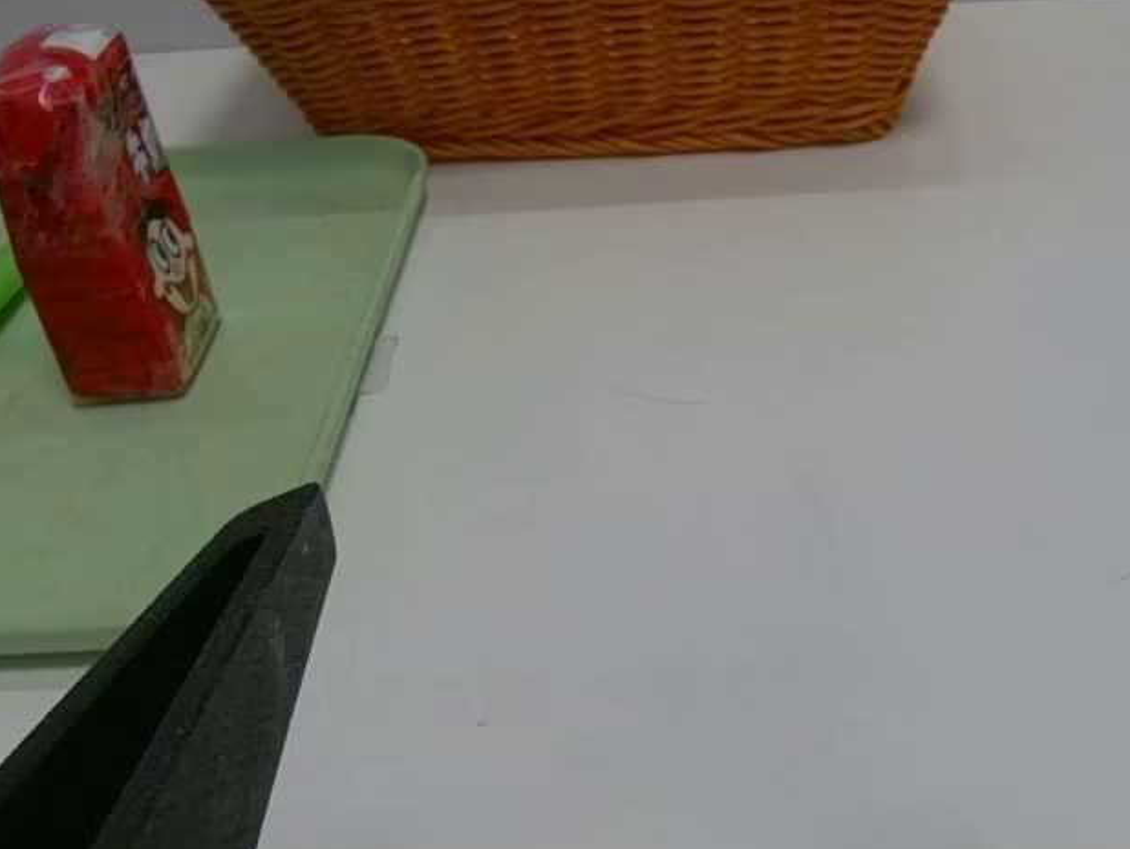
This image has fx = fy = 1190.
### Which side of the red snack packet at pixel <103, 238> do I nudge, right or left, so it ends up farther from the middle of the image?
right

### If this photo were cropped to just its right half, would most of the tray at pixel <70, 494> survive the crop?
no

